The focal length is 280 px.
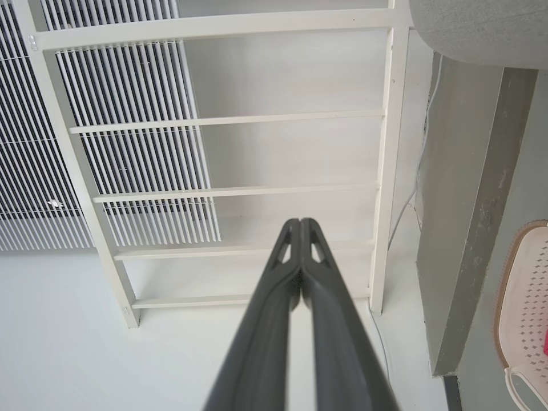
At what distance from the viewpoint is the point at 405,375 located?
87.8 cm

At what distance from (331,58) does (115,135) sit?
592 mm

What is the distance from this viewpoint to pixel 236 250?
0.848 metres

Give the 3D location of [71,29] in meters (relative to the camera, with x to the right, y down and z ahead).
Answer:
(-0.435, -0.378, 0.602)

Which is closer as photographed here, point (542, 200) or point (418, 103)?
point (542, 200)

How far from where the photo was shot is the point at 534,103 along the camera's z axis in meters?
0.469

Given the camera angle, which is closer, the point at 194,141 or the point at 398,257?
the point at 194,141

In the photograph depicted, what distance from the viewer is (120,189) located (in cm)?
79.9

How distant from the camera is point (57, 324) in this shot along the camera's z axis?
0.950 m

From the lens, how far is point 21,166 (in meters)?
0.869

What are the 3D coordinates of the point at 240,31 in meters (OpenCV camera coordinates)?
(-0.072, -0.371, 0.593)

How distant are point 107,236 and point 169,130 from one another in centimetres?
37.3

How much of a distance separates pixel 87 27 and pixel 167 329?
2.804ft

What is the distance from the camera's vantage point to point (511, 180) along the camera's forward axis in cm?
54.3

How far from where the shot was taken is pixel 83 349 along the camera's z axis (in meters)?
0.919

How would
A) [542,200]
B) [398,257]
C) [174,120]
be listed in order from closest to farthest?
[542,200], [174,120], [398,257]

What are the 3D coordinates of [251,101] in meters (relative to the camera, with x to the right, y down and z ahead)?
(-0.062, -0.293, 0.792)

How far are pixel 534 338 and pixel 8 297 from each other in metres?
1.471

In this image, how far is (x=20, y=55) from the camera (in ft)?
2.306

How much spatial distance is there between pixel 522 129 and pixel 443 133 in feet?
0.568

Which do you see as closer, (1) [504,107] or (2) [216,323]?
(1) [504,107]

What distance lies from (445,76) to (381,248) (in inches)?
19.18

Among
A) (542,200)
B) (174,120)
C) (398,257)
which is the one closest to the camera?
(542,200)
